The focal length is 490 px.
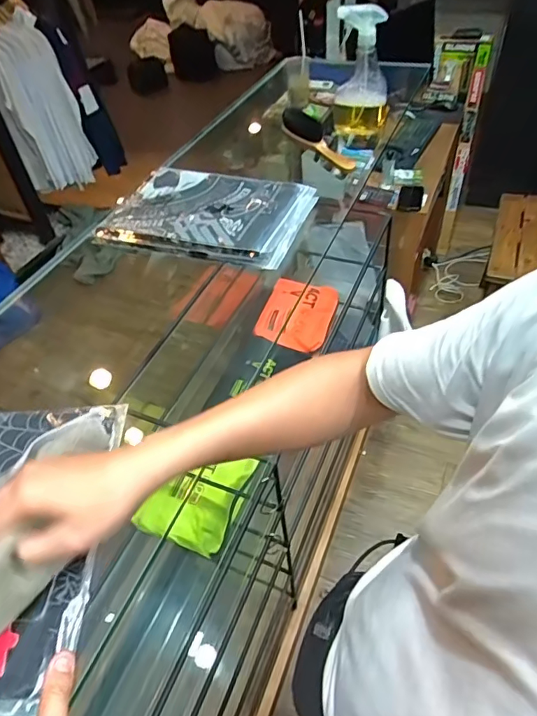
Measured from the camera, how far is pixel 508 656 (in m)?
0.237

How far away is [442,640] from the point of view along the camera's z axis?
301 millimetres

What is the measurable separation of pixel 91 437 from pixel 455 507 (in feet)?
1.004

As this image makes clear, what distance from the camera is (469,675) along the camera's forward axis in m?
0.264

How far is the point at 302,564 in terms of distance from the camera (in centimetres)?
151.7

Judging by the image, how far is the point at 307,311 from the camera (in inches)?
57.72

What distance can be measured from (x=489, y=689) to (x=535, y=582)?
6.4 centimetres

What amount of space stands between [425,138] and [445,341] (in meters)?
1.624

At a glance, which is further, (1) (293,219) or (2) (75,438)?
(1) (293,219)

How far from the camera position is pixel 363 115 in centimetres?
92.1

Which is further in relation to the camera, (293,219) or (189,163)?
(189,163)

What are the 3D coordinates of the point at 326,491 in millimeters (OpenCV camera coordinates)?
(186, 425, 1552)

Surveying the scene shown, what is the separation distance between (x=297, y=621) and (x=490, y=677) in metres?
1.323

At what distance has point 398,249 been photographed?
166.1 cm

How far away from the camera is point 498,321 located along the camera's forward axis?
32.1 centimetres

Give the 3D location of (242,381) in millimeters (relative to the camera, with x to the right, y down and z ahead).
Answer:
(-68, 61, 1263)

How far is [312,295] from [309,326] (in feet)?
0.396

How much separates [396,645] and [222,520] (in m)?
0.714

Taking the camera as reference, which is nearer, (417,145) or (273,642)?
(273,642)

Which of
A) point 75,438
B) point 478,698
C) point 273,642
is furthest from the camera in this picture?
point 273,642

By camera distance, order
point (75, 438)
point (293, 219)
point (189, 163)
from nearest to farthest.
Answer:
point (75, 438) → point (293, 219) → point (189, 163)

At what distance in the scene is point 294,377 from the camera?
1.560 ft

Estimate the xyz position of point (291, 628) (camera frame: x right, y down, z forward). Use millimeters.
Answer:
(66, 782, 1409)
